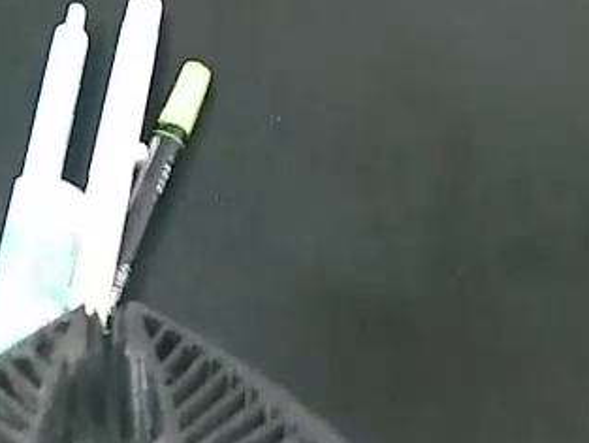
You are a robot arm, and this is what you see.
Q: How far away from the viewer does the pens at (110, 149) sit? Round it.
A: It's roughly 25 cm from the lens.
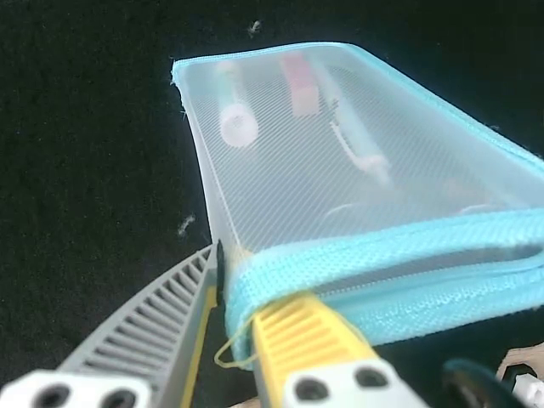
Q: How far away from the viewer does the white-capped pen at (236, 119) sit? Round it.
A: It's roughly 23 cm from the lens.
